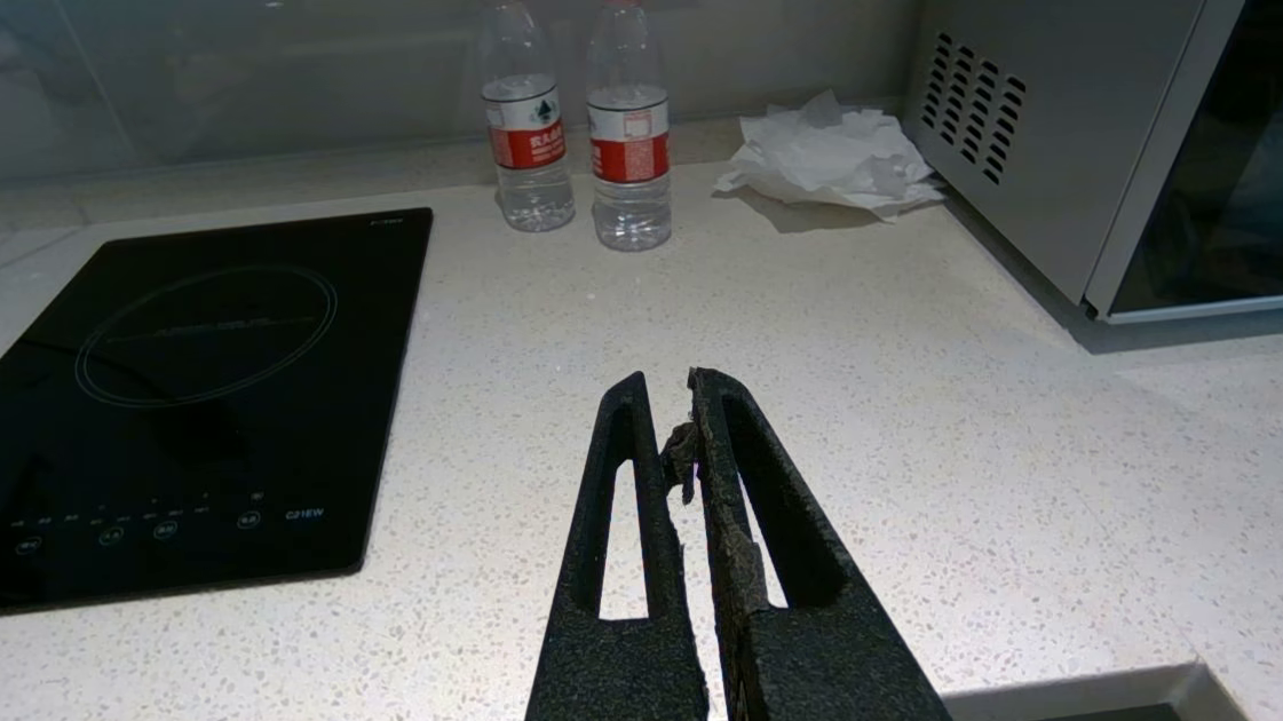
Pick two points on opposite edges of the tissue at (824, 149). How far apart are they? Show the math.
Actual span ≈ 17.6 cm
Endpoints: (743, 135), (931, 168)
Apparent span = √((931 − 743)² + (168 − 135)²) = 191 px
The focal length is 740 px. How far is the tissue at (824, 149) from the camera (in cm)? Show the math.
Distance from the camera = focal length × actual span ÷ apparent span = 740 × 17.6 ÷ 191 = 68.2 cm
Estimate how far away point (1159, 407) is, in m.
0.460
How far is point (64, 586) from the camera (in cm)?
39.5
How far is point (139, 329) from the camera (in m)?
0.583
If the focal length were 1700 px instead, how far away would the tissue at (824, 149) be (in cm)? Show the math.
Distance from the camera = focal length × actual span ÷ apparent span = 1700 × 17.6 ÷ 191 = 156.6 cm
